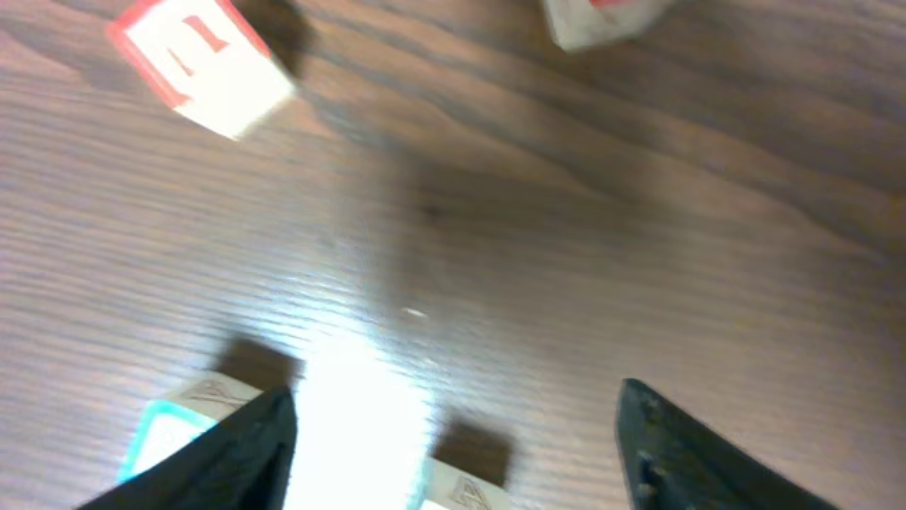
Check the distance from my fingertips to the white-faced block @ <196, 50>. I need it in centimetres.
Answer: 11.9 centimeters
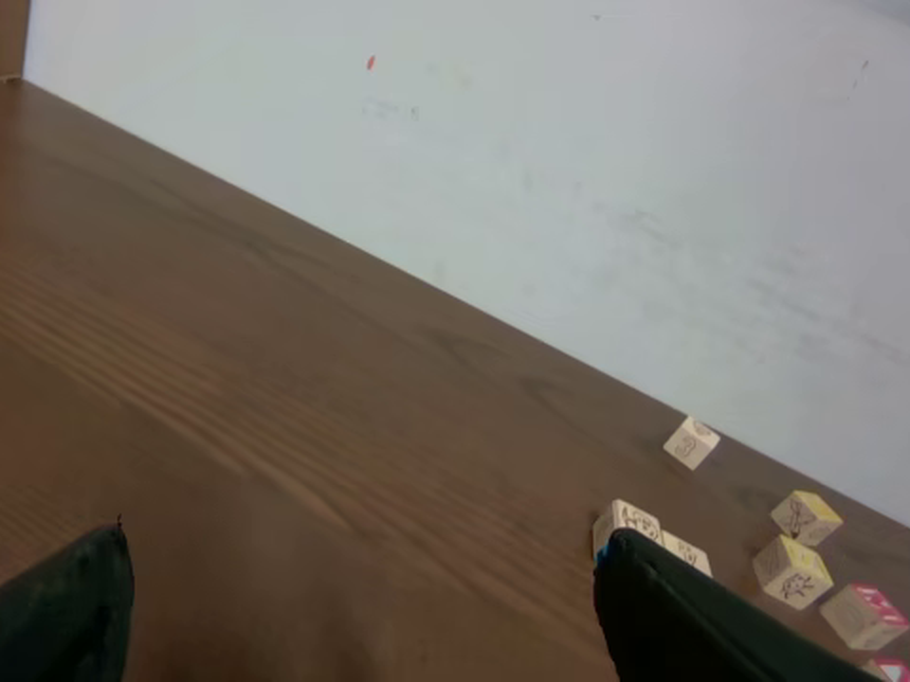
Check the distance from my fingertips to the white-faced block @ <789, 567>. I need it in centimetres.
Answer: 44.0 centimeters
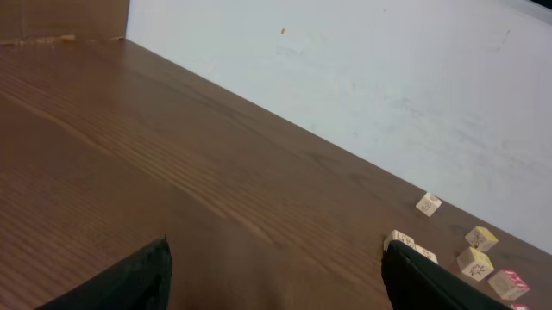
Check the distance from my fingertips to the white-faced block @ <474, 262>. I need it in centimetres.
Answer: 44.1 centimeters
